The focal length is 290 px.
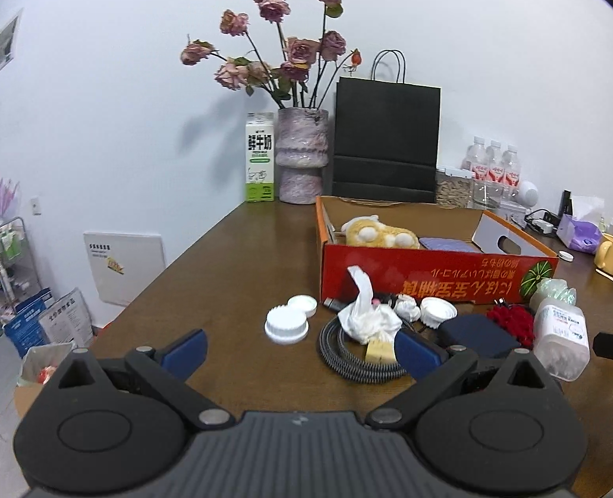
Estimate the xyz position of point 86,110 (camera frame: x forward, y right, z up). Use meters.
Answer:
(0.782, -0.823, 0.530)

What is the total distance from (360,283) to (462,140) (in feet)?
2.295

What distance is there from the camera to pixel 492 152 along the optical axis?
70.0 cm

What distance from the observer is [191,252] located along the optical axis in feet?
1.452

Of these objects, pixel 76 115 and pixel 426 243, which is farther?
pixel 76 115

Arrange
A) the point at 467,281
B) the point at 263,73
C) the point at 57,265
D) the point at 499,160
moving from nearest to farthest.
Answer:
1. the point at 467,281
2. the point at 263,73
3. the point at 499,160
4. the point at 57,265

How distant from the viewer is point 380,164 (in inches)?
26.54

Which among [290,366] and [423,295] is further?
[423,295]

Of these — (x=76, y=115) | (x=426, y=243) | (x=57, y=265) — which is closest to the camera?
(x=426, y=243)

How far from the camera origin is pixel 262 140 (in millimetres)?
697

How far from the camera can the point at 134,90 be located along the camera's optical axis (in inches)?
29.65

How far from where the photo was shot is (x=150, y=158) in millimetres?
838

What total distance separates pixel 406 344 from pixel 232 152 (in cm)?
80.5

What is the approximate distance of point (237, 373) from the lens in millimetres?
219

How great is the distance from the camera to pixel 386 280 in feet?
0.978

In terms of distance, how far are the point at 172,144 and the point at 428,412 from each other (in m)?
0.956

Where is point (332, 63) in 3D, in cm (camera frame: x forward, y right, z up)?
(68.2, 7.2, 50.3)

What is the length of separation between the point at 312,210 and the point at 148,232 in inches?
24.86

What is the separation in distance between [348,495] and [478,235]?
0.569 metres

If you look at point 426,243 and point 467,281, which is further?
point 426,243

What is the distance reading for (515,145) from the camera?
2.267ft

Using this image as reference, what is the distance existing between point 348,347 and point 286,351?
5.6cm

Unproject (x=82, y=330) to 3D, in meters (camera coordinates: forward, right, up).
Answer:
(1.078, -1.087, -0.388)
